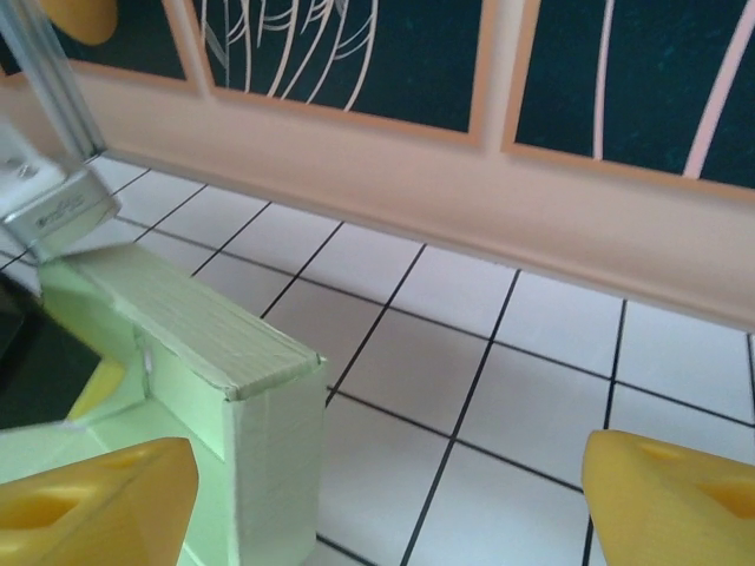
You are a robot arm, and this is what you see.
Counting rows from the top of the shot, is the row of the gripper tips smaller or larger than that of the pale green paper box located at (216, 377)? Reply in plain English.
The row number is larger for the gripper tips.

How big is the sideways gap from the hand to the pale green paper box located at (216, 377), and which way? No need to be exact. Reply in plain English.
Approximately 5 centimetres left.

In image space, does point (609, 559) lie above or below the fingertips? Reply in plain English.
Point (609, 559) appears below the fingertips in the camera image.

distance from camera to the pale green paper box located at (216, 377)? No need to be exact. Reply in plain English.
15 centimetres from the camera.

